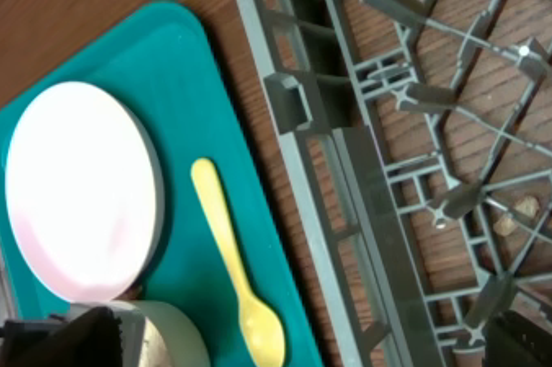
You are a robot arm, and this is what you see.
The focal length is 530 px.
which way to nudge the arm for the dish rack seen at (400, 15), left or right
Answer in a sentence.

The answer is right.

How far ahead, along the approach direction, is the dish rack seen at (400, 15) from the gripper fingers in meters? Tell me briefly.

Around 0.207 m to go.

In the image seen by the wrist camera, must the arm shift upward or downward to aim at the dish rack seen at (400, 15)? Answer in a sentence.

Go up.

